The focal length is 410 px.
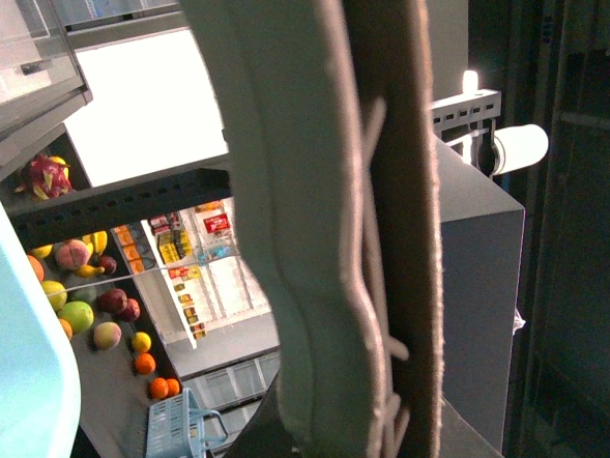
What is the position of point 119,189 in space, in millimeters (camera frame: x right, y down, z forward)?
(-267, -58, 590)

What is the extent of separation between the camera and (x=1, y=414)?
0.21 m

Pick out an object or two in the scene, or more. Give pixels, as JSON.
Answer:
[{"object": "grey handle-like bar", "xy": [331, 244]}]

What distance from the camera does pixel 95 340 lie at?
1.19 meters

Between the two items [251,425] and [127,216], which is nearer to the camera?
[251,425]

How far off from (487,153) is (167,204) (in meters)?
0.57

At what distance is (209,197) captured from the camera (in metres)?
0.63

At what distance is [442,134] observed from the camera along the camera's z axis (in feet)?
2.34

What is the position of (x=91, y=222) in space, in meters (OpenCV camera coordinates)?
(-0.313, -0.010, 0.599)

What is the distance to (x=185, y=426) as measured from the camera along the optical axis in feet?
4.62

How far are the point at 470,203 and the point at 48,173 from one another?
1.08m

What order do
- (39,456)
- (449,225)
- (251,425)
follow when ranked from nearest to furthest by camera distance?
(251,425) < (39,456) < (449,225)

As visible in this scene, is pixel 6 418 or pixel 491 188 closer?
pixel 6 418

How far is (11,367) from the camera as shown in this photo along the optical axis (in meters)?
0.21

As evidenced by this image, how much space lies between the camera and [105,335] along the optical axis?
1202 mm

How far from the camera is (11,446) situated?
191 millimetres

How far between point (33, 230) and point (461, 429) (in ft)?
2.16

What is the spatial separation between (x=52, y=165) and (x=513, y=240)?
1.13 meters
